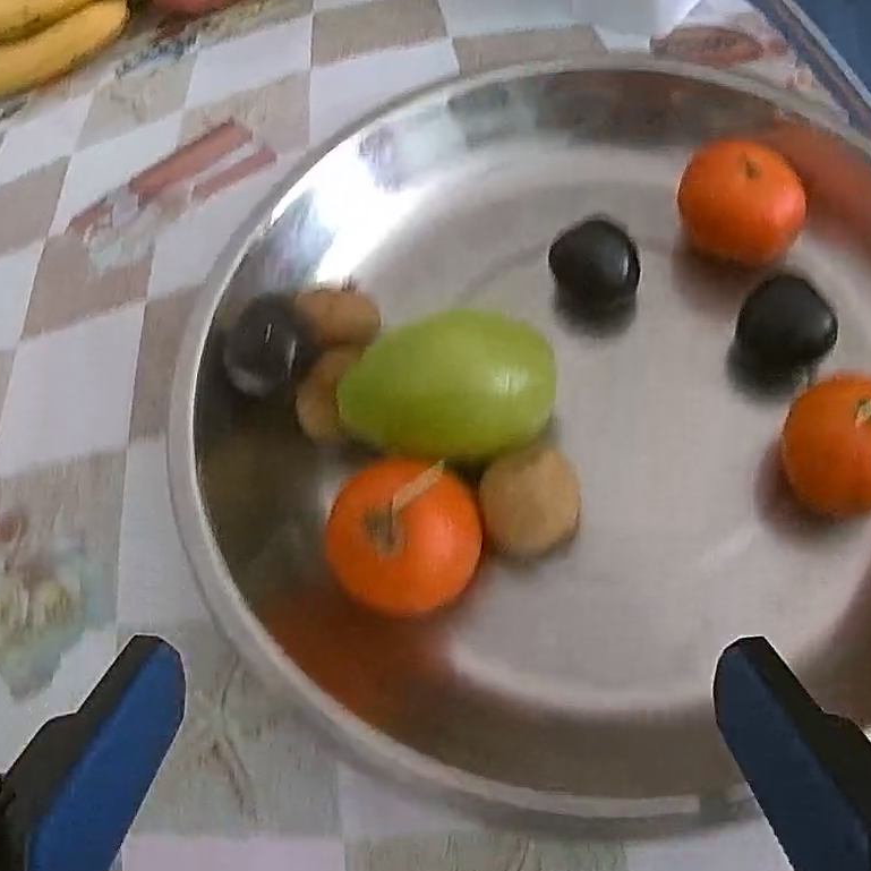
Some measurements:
Q1. Determine the physical width of the orange at (400, 540).
(A) 53 millimetres
(B) 36 millimetres
A1. (B) 36 millimetres

Q2. The orange at (400, 540) — depth?
(A) 50 millimetres
(B) 150 millimetres
(C) 87 millimetres
A2. (B) 150 millimetres

Q3. Depth of the round steel plate from the viewer?
(A) 73 millimetres
(B) 157 millimetres
(C) 336 millimetres
(D) 722 millimetres
A3. (B) 157 millimetres

